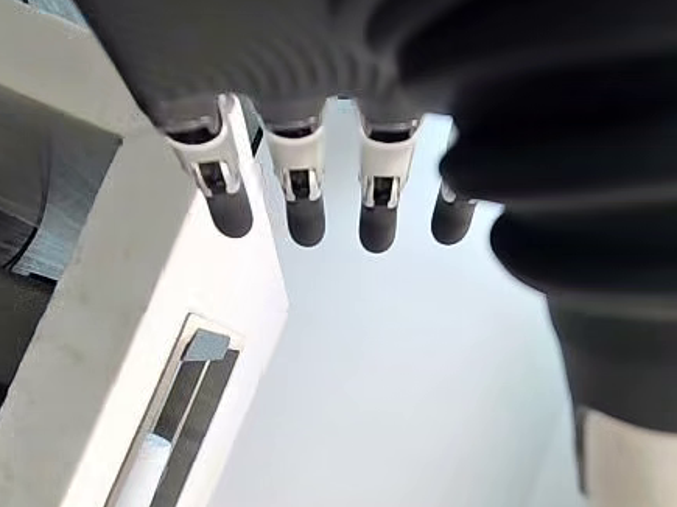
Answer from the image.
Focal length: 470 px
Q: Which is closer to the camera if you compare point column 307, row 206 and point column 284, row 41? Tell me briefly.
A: Looks like point column 284, row 41.
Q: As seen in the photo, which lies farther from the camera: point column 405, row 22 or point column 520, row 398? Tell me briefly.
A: Point column 520, row 398, by depth.
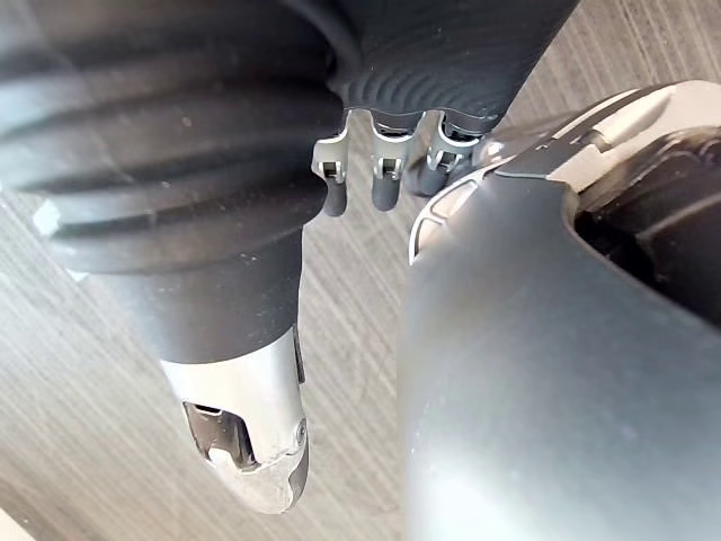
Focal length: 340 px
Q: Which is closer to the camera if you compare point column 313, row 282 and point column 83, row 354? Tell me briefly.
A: Looks like point column 313, row 282.
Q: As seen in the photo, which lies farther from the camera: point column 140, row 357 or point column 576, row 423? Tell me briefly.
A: Point column 140, row 357, by depth.
